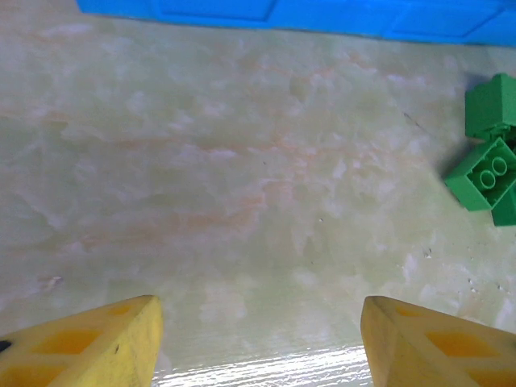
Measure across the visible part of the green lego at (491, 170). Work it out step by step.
Physical span: about 5.2 cm
Opposite edges: (460, 202), (511, 151)
Apparent span = sqrt((511 - 460)^2 + (202 - 151)^2) = 72 px
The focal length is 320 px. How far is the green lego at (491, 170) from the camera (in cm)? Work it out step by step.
Distance from the camera = focal length * physical span / apparent span = 320 * 5.2 / 72 = 23.1 cm
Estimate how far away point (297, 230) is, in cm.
21.1
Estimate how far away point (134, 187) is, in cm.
19.2
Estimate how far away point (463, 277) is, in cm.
23.4
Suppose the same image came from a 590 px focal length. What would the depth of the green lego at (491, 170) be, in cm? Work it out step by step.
Distance from the camera = focal length * physical span / apparent span = 590 * 5.2 / 72 = 42.6 cm
